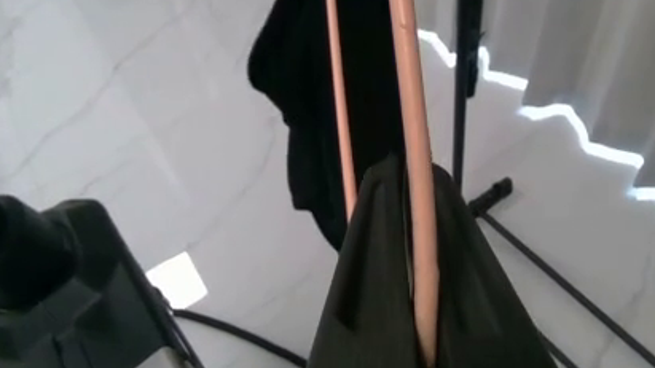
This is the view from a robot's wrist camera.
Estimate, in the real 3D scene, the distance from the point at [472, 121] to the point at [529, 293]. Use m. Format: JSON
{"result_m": 0.57}
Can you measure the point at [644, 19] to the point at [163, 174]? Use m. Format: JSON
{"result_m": 1.37}
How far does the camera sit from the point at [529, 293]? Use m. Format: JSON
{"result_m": 1.20}
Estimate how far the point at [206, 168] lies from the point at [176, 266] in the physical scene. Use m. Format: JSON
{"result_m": 0.35}
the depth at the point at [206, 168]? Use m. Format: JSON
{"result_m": 1.62}
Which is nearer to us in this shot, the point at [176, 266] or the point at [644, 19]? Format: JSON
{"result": "point at [644, 19]"}
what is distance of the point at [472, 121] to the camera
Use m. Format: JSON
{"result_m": 1.54}
